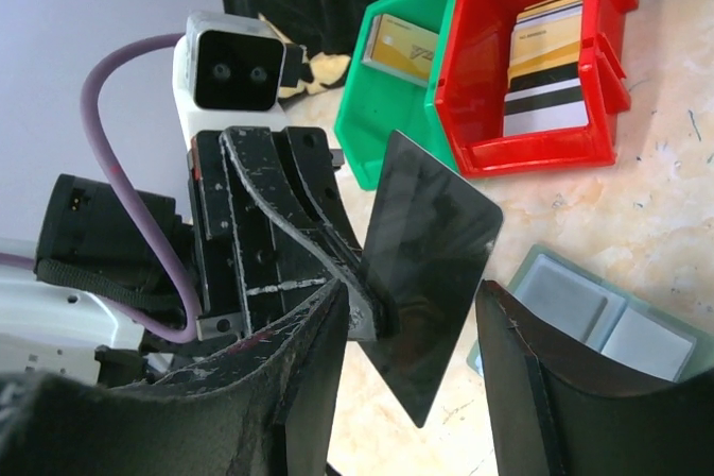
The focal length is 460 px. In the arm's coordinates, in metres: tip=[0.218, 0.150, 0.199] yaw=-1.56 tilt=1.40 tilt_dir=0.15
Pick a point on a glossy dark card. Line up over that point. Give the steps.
Glossy dark card: pixel (436, 221)
Going straight down, the gripper lands at: (413, 287)
Error right in the picture ≈ 0.020 m
Error up in the picture ≈ 0.012 m
Picture right, in the arm's axes = (cos(yaw), sin(yaw)) = (cos(-1.56), sin(-1.56)) = (0.011, -1.000)
Picture up, in the arm's axes = (-sin(yaw), cos(yaw)) = (1.000, 0.011)
Move = error right × picture right + error up × picture up = 0.020 × (0.011, -1.000) + 0.012 × (1.000, 0.011) = (0.012, -0.020) m
Target = tip + move = (0.218, 0.150) + (0.012, -0.020) = (0.230, 0.130) m
Distance to move = √(0.012² + (-0.020)²) = 0.023 m
Lined up before moving (within 0.02 m)? 0.023 ≥ 0.02, so no
